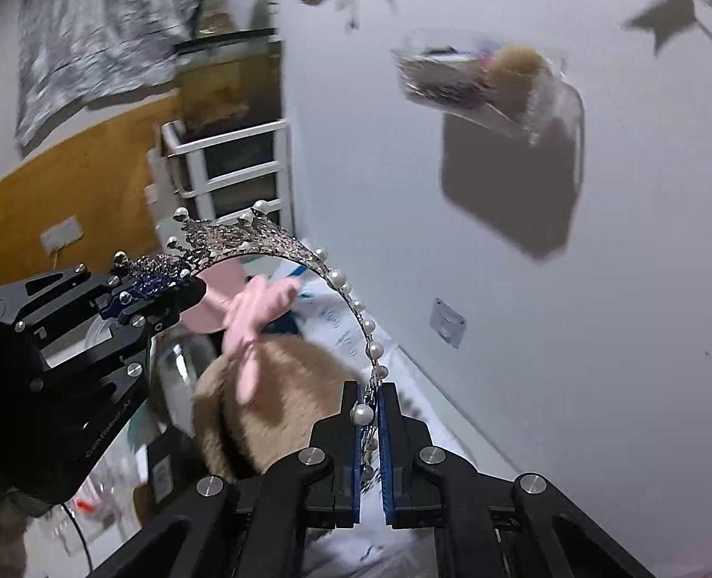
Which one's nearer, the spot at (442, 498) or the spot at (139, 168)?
That would be the spot at (442, 498).
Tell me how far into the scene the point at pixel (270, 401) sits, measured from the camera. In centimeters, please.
Roughly 20.0 centimeters from the viewpoint.
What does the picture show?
Black robot grippers hold a silvery tiara-like headband with pearl-like beads in front of a pale wall and a cluttered area.
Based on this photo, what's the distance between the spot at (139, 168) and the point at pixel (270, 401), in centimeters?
I get 106.6 centimeters.
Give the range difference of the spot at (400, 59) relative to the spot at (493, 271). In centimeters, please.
Estimated -8.9 centimeters.
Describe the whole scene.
Two black grippers hold a beaded, tiara-like headband in the foreground. Behind it are a fuzzy tan item, something pink, clear containers and a white slatted frame. A clear holder with items in it is mounted on the pale wall at the right.
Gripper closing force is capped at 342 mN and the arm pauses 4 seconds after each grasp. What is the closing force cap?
342 mN
